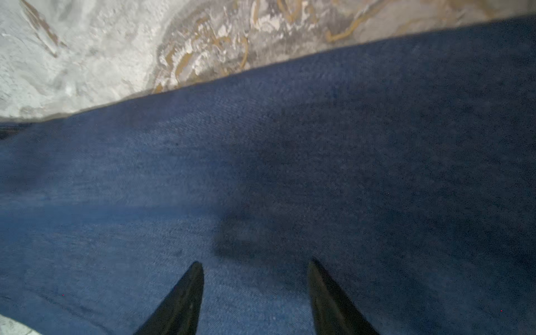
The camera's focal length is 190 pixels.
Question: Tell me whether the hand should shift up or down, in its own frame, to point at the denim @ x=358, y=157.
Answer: Up

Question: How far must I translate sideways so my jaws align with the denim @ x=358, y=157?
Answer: Right by 4.6 centimetres

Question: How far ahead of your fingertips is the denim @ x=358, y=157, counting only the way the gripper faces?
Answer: 1.6 centimetres

